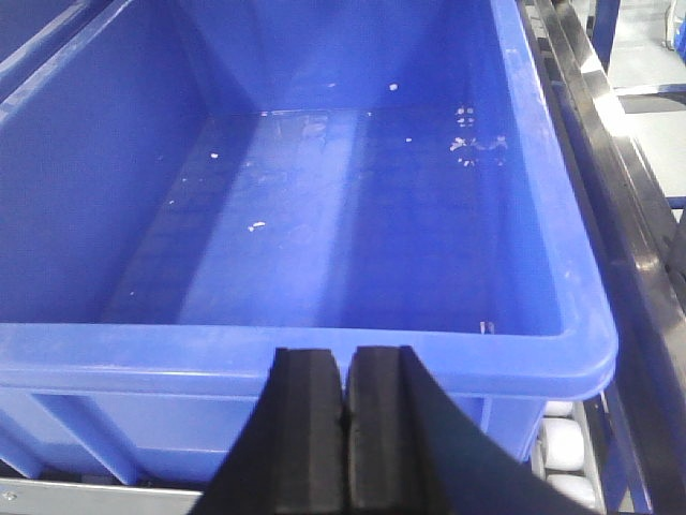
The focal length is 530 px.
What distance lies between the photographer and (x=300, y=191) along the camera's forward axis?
21.19 inches

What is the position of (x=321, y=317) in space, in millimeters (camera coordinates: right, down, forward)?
(-17, 61, 419)

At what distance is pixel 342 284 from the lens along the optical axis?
44.1cm

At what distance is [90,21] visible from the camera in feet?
1.557

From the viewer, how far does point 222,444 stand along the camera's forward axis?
0.897ft

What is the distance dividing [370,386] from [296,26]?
550mm

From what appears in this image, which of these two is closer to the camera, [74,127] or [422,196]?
[74,127]

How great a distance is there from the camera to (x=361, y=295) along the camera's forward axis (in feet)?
1.411

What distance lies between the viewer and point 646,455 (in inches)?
13.81

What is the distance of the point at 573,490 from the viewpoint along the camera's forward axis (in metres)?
0.321

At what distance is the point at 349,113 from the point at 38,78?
13.37 inches

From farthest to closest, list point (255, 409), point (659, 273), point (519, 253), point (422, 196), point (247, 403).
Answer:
point (422, 196), point (659, 273), point (519, 253), point (247, 403), point (255, 409)

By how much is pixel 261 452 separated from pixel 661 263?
0.398 meters

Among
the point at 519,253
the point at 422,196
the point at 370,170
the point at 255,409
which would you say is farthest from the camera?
the point at 370,170

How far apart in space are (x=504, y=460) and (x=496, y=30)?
1.133 feet

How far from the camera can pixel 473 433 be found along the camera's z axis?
0.271ft

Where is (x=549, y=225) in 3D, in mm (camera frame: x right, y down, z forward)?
(87, -6, 223)

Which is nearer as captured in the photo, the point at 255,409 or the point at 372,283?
the point at 255,409

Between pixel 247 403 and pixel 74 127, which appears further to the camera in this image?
pixel 74 127

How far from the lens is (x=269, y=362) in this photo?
0.632ft

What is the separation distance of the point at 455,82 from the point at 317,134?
6.59 inches

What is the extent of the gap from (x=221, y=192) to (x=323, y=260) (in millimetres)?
155

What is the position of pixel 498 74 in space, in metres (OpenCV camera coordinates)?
(0.105, -0.111, 0.355)
